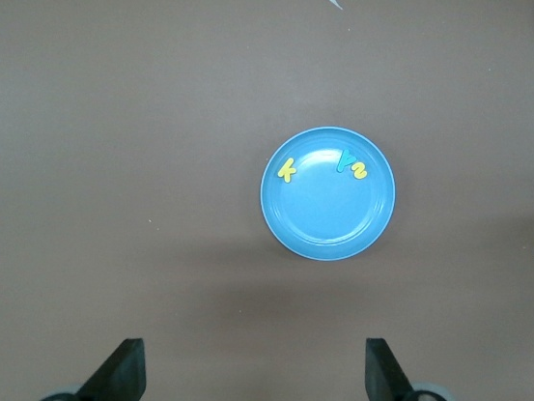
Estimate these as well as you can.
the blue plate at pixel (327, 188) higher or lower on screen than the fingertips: Higher
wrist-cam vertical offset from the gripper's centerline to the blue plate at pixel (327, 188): Up: 2.0 inches
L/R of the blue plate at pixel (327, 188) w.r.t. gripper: Right
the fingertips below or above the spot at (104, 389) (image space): Above
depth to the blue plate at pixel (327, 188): 22.1 inches
